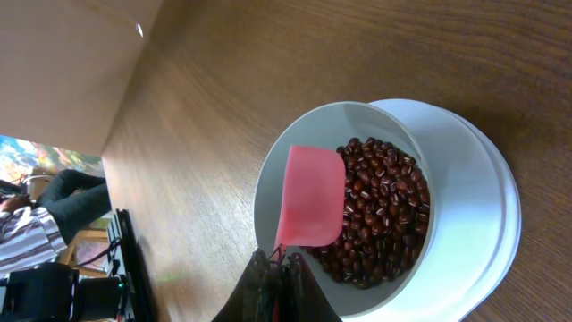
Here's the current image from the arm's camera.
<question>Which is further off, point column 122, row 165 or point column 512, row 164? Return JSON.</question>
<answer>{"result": "point column 122, row 165"}</answer>
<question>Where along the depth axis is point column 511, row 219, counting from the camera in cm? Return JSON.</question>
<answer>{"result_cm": 15.3}</answer>
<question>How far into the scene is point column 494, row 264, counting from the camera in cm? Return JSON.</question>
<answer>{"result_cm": 15.3}</answer>
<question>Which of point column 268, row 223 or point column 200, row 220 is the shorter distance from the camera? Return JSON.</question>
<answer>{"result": "point column 268, row 223"}</answer>
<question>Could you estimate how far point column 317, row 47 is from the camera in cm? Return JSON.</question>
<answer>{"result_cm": 32.1}</answer>
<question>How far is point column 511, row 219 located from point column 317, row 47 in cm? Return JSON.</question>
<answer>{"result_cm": 24.4}</answer>
